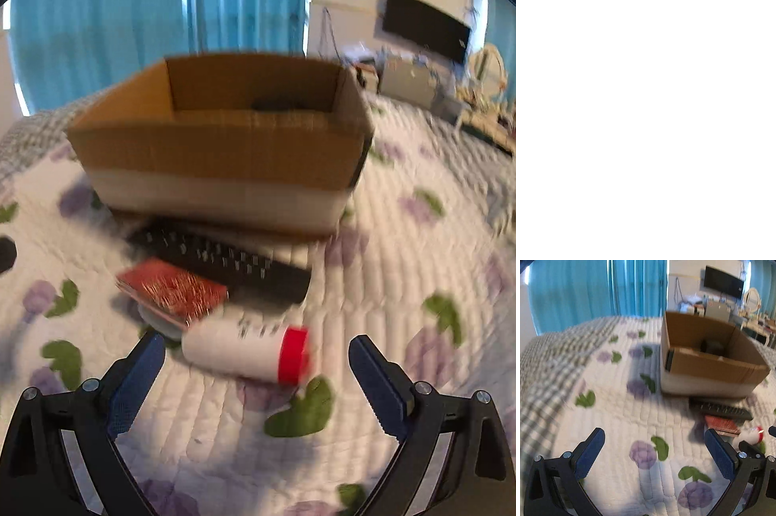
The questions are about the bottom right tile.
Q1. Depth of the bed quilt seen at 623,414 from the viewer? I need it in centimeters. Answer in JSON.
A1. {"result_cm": 18.9}

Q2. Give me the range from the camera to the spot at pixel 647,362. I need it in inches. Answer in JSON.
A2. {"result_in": 10.9}

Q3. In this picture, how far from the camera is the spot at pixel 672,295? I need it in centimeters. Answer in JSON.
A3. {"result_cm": 152.5}

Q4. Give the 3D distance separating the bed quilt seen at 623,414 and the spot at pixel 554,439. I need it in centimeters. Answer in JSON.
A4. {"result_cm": 11.5}

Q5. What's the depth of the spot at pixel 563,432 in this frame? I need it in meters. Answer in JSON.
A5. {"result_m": 0.107}

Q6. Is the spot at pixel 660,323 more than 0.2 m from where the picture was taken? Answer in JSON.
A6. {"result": true}

